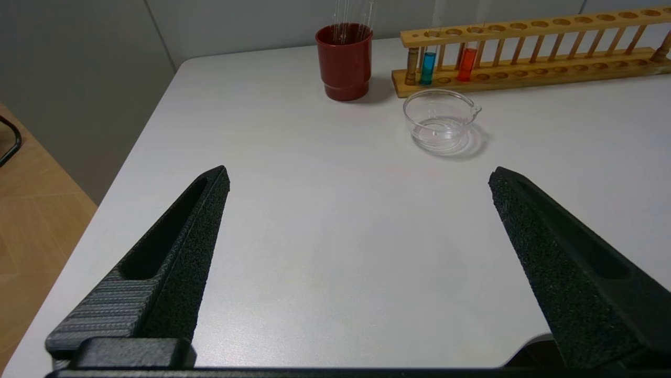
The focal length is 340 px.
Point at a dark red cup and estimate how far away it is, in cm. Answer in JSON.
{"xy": [343, 58], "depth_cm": 46.8}
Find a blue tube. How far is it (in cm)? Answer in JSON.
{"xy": [430, 55], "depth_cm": 48.4}
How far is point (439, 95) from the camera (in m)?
0.490
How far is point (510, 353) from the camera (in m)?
0.255
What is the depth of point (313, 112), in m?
0.493
